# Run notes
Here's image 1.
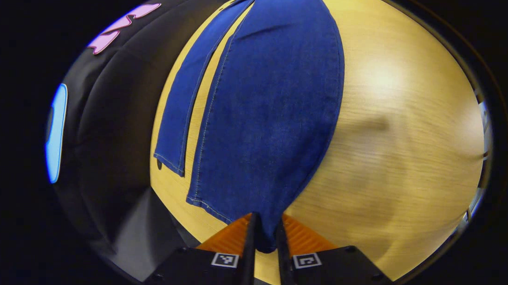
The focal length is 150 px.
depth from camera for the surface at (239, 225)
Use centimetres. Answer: 11.1 cm.
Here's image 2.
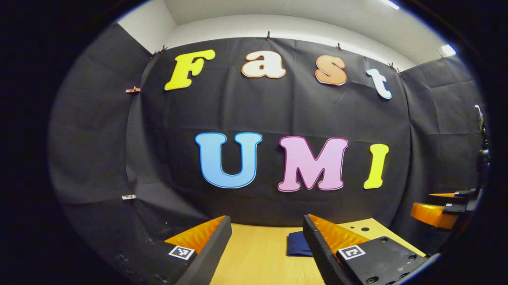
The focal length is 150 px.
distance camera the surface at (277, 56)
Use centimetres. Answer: 78.3 cm.
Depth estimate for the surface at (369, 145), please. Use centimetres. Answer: 66.1 cm.
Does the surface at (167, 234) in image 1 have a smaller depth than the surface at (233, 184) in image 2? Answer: Yes.
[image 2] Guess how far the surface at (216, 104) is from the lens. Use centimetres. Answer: 77.3 cm.
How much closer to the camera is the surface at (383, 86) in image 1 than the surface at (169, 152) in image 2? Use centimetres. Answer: 71.6 cm.
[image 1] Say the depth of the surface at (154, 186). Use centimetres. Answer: 41.4 cm.
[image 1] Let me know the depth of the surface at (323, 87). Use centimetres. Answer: 11.8 cm.
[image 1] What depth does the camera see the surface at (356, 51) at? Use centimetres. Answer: 9.6 cm.
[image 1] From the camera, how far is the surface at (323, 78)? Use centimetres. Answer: 11.8 cm.
